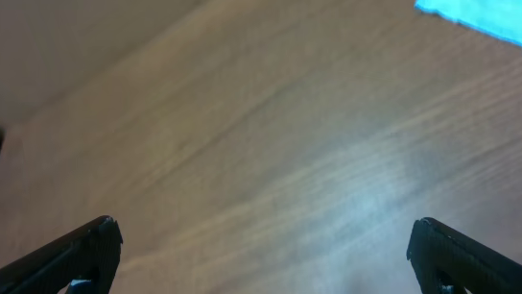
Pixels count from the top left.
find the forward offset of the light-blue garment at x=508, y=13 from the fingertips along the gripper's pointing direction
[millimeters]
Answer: 290 mm
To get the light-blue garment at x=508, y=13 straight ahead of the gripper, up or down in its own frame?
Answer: up
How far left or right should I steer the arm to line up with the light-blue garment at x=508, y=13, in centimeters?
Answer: right 27 cm
